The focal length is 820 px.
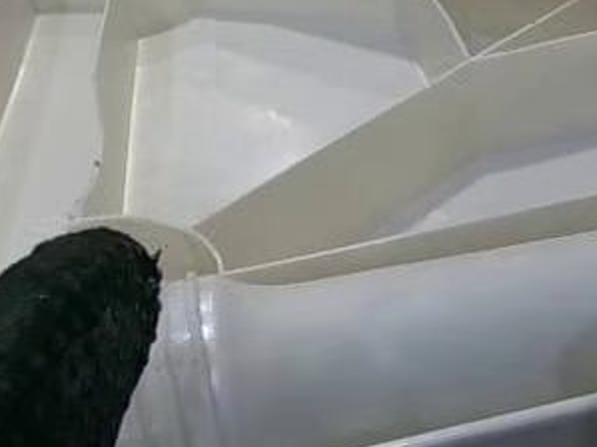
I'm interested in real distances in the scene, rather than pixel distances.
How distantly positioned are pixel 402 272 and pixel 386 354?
16mm

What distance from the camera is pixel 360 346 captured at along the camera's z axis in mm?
121

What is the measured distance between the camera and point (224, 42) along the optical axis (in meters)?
0.32

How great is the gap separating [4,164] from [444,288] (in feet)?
0.60

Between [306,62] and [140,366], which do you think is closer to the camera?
[140,366]

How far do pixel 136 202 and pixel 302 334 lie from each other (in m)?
0.13

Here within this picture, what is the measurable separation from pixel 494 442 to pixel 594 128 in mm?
122

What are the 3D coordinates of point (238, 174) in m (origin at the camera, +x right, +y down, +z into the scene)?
(-0.017, -0.015, 0.248)

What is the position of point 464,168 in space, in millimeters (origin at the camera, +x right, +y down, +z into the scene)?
(43, -14, 208)

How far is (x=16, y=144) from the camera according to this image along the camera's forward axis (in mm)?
271

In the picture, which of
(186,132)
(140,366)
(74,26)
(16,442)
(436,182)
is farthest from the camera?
(74,26)

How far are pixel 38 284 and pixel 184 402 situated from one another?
0.05m

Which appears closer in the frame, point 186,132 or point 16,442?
point 16,442

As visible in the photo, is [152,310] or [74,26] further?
[74,26]

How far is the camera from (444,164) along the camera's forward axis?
205 mm

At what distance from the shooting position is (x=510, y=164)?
0.21 metres

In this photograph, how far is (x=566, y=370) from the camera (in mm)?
116

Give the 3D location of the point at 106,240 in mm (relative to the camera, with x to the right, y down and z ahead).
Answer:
(-22, 2, 95)

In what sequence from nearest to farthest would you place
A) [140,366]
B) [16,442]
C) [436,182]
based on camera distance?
1. [16,442]
2. [140,366]
3. [436,182]

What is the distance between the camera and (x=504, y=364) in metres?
0.12

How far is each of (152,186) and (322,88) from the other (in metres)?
0.07

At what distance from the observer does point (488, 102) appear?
0.20 m

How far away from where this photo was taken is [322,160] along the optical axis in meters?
0.18
